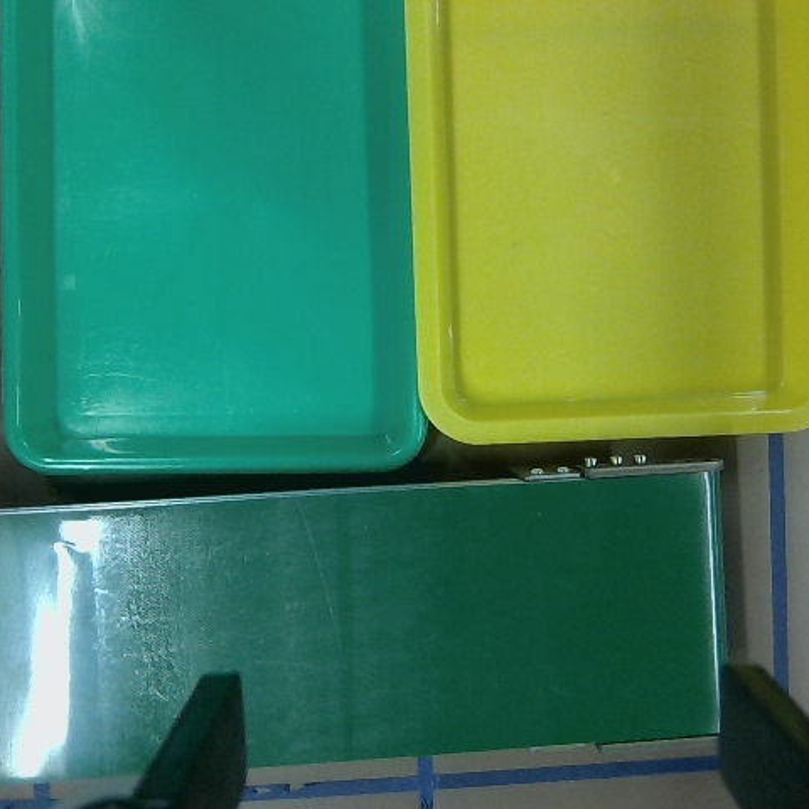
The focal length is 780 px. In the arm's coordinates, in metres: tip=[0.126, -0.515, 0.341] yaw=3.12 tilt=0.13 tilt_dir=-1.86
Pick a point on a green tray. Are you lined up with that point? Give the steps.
Green tray: at (209, 307)
Going straight down, the gripper lands at: (425, 525)
Error right in the picture ≈ -0.132 m
Error up in the picture ≈ 0.133 m
Picture right, in the arm's axes = (cos(yaw), sin(yaw)) = (cos(3.12), sin(3.12)) = (-1.000, 0.022)
Picture up, in the arm's axes = (-sin(yaw), cos(yaw)) = (-0.022, -1.000)
Move = error right × picture right + error up × picture up = -0.132 × (-1.000, 0.022) + 0.133 × (-0.022, -1.000) = (0.129, -0.136) m
New position = tip + move = (0.126, -0.515) + (0.129, -0.136) = (0.255, -0.651) m
Length of the move = √(0.129² + (-0.136)²) = 0.187 m
Lined up (within 0.02 m)? 0.187 ≥ 0.02, so no
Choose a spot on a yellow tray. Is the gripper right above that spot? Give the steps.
Yellow tray: at (626, 164)
Going straight down, the gripper lands at: (425, 525)
Error right in the picture ≈ 0.136 m
Error up in the picture ≈ 0.222 m
Picture right, in the arm's axes = (cos(yaw), sin(yaw)) = (cos(3.12), sin(3.12)) = (-1.000, 0.022)
Picture up, in the arm's axes = (-sin(yaw), cos(yaw)) = (-0.022, -1.000)
Move = error right × picture right + error up × picture up = 0.136 × (-1.000, 0.022) + 0.222 × (-0.022, -1.000) = (-0.141, -0.219) m
New position = tip + move = (0.126, -0.515) + (-0.141, -0.219) = (-0.015, -0.734) m
Length of the move = √((-0.141)² + (-0.219)²) = 0.260 m
Lined up (within 0.02 m)? 0.260 ≥ 0.02, so no
